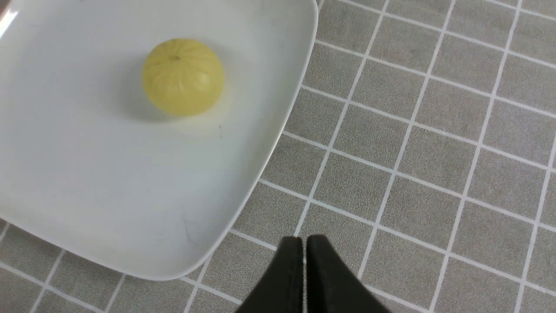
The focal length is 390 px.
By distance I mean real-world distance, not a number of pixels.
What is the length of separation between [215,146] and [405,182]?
136 mm

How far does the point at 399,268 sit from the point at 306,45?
16.6 centimetres

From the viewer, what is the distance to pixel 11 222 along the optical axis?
0.876 ft

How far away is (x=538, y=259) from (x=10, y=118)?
38.4cm

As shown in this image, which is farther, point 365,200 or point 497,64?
point 497,64

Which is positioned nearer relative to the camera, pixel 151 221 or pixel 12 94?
pixel 151 221

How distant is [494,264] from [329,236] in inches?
4.19

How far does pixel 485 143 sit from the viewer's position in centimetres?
27.7

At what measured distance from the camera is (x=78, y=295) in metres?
0.263

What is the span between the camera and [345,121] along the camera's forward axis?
289 millimetres

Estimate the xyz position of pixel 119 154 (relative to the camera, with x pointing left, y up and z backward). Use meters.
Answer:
(0.120, 0.006, -0.285)

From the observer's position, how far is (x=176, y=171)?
0.913 ft

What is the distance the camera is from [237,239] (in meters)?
0.268

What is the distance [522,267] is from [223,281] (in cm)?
19.2

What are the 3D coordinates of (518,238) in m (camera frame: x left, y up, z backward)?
(-0.151, -0.049, -0.257)

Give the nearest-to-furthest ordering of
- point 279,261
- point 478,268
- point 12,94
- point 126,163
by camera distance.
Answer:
point 279,261
point 478,268
point 126,163
point 12,94

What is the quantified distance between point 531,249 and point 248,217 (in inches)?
7.30

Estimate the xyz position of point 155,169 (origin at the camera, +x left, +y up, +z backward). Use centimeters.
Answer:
(9.3, -0.4, -28.0)

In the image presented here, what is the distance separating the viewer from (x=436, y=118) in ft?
0.934

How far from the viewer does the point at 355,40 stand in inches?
12.12

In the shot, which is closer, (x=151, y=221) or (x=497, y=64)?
(x=151, y=221)

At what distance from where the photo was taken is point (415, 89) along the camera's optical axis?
29.3 cm

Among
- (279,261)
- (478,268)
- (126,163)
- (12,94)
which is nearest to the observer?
(279,261)
